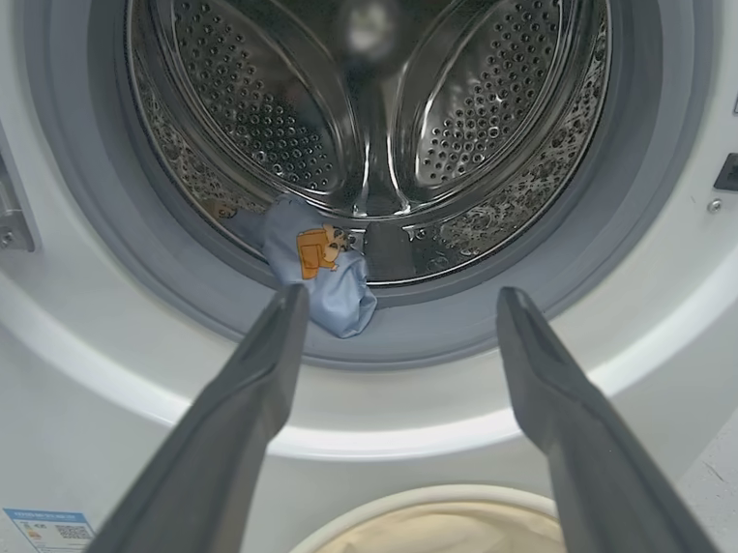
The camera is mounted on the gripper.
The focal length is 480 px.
Measured from the camera, the spot at pixel column 2, row 311 sits behind the spot at pixel column 116, row 27 by 0.066 m.
The camera is separated from the spot at pixel column 445, row 360 by 0.345 m.
From the viewpoint of this photo, the spot at pixel column 190, row 355 is 0.340 m away.
The spot at pixel column 62, row 305 lies at a distance from the spot at pixel column 190, row 355 of about 0.082 m.
The distance between the lens and the spot at pixel column 410, row 238 is 0.375 m.
The z-distance from the camera to the spot at pixel column 62, row 305 is 0.310 m.
